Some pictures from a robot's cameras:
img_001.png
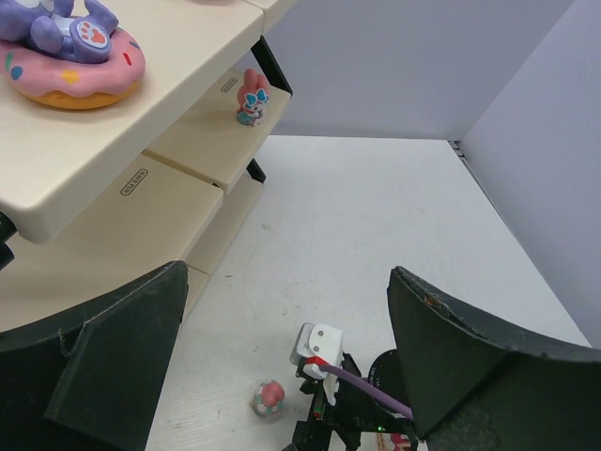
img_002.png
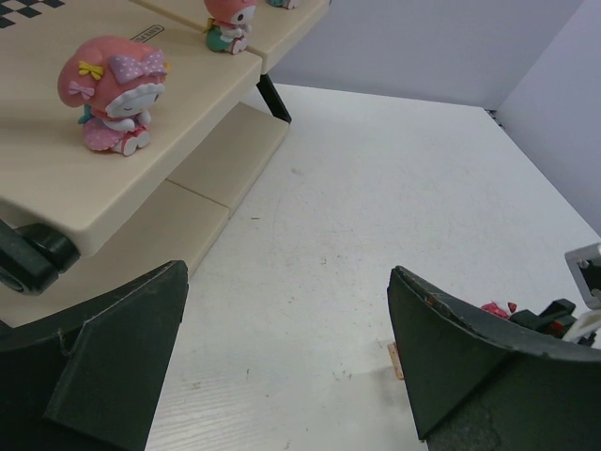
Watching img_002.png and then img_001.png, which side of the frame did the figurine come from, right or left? Left
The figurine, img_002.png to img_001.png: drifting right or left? Right
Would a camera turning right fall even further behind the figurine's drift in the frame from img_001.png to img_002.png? Yes
